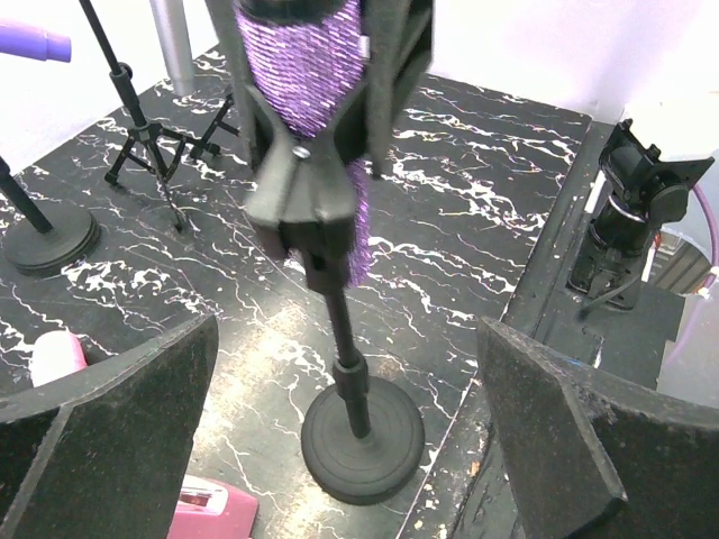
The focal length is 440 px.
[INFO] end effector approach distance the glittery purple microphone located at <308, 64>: 2.5 inches.
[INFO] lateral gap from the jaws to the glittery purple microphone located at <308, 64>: 0.5 inches to the left.
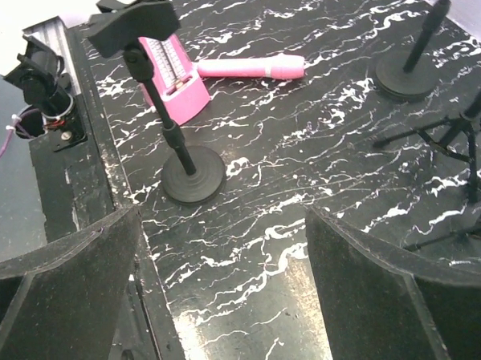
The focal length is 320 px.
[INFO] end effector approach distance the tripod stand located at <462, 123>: 9.3 inches.
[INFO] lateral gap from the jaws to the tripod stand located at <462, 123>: 12.5 inches to the right.
